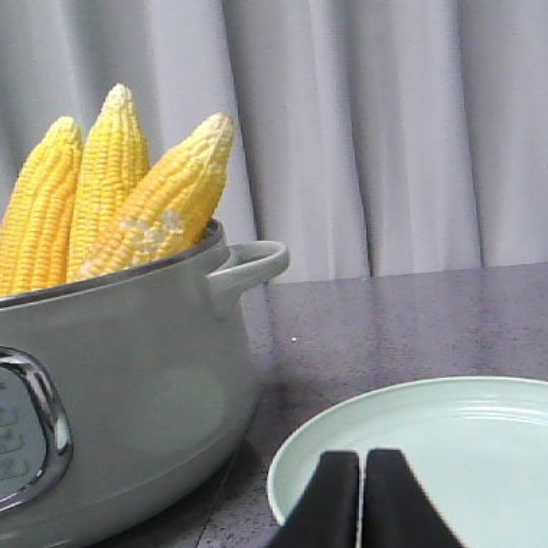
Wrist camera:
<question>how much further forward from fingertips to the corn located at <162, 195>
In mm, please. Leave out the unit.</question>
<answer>295</answer>
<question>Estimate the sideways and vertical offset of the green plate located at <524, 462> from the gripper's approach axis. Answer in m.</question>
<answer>right by 0.088 and down by 0.134</answer>
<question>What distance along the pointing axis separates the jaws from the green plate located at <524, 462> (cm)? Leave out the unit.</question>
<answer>22.6</answer>
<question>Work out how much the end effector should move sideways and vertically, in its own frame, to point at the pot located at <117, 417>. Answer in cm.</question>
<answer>left by 10.8 and down by 8.4</answer>
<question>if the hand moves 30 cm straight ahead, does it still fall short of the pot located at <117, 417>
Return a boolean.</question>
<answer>False</answer>
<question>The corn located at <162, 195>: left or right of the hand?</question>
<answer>left</answer>
